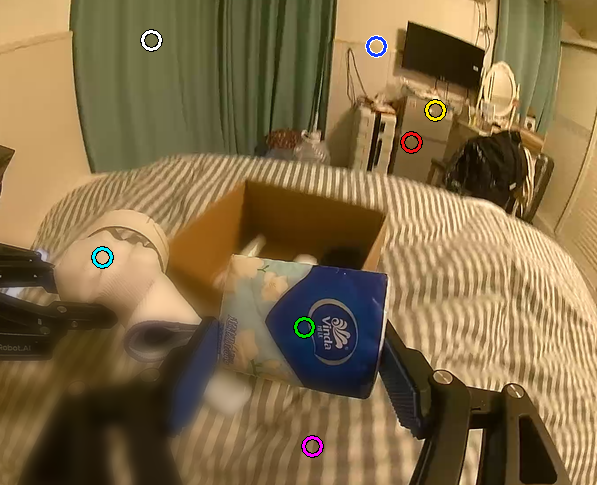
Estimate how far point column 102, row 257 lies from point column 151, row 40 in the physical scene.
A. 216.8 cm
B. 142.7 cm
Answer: B. 142.7 cm
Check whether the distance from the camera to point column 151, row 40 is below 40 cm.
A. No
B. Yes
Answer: A. No
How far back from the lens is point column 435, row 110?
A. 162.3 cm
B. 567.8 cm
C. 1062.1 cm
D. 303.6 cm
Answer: A. 162.3 cm
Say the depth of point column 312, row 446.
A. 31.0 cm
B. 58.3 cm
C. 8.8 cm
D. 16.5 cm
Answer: D. 16.5 cm
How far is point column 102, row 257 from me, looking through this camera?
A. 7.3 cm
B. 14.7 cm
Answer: B. 14.7 cm
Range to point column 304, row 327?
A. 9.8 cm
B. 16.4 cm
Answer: A. 9.8 cm
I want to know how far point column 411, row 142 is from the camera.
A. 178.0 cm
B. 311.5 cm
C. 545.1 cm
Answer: A. 178.0 cm
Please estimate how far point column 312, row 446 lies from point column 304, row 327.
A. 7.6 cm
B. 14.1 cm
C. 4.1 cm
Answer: B. 14.1 cm
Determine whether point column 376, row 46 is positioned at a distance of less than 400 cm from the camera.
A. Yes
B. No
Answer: A. Yes
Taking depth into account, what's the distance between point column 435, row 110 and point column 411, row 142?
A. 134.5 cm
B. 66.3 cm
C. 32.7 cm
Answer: C. 32.7 cm
